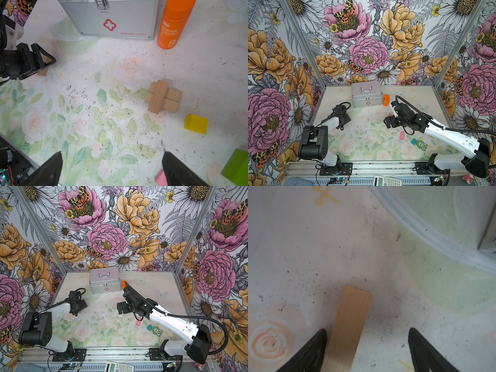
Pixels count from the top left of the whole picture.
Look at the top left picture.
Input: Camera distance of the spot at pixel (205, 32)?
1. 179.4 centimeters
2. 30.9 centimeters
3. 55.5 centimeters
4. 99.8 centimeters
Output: 2.
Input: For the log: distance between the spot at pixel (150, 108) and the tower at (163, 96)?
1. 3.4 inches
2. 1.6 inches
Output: 2.
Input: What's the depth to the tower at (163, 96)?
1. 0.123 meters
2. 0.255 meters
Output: 2.
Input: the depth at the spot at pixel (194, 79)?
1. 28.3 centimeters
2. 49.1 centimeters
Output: 1.
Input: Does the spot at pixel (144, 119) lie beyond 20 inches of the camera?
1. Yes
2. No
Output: 2.
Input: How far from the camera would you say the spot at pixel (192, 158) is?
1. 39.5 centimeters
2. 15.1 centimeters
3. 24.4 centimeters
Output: 3.
